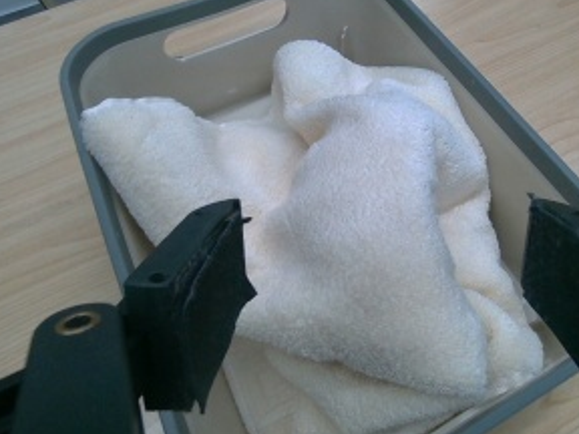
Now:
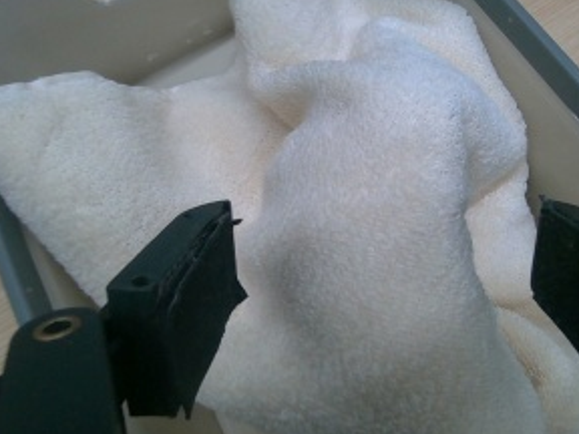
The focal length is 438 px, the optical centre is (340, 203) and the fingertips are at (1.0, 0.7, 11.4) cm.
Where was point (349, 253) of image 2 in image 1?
[353, 207]
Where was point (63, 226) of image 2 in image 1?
[150, 190]
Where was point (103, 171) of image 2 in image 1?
[180, 159]
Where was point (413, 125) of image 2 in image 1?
[399, 131]
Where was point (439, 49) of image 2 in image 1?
[423, 99]
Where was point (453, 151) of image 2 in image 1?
[426, 150]
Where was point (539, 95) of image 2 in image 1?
[498, 139]
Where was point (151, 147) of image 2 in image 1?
[211, 152]
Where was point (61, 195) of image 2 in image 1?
[152, 169]
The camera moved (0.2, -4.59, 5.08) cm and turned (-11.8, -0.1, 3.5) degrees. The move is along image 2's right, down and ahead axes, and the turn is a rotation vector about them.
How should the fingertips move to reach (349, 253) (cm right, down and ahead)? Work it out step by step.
In image 1: (353, 207)
Lens distortion: small
Corrected for the turn = (353, 207) rotated by (11.8, 0.1, -3.5) degrees = (351, 115)
Disparity in y = 115 - 253 = -138 px
Pixels from centre = 115 - 203 = -88 px
Depth = (focal length * move down - pixels from centre * move ahead) / disparity = (438 * (-4.59) - (-88) * 5.08) / (-138) = (-2010.42 - (-447.04)) / (-138) = -1563.38 / (-138) = 11.3 cm
Right of the camera = (x - centre x) * depth / focal length = (349 - 340) * 11.3 / 438 = 0.2 cm
Down from the camera = (y - centre y) * depth / focal length = (253 - 203) * 11.3 / 438 = 1.3 cm
Offset = (right, down, depth) - fingertips = (0.2, 1.3, 11.3) - (1.0, 0.7, 11.4) = (-0.8, 0.6, -0.1) cm
Would closing now pinch that exact spot? yes
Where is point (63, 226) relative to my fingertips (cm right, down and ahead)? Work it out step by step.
In image 1: (150, 190)
Lens distortion: small
Corrected for the turn = (150, 190) rotated by (11.8, 0.1, -3.5) degrees = (143, 110)
Disparity in y = 110 - 226 = -116 px
Pixels from centre = 110 - 203 = -93 px
Depth = (focal length * move down - pixels from centre * move ahead) / disparity = (438 * (-4.59) - (-93) * 5.08) / (-116) = (-2010.42 - (-472.44)) / (-116) = -1537.98 / (-116) = 13.3 cm
Right of the camera = (x - centre x) * depth / focal length = (63 - 340) * 13.3 / 438 = -8.4 cm
Down from the camera = (y - centre y) * depth / focal length = (226 - 203) * 13.3 / 438 = 0.7 cm
Offset = (right, down, depth) - fingertips = (-8.4, 0.7, 13.3) - (1.0, 0.7, 11.4) = (-9.4, 0.0, 1.9) cm
Would closing now pinch that exact spot? no
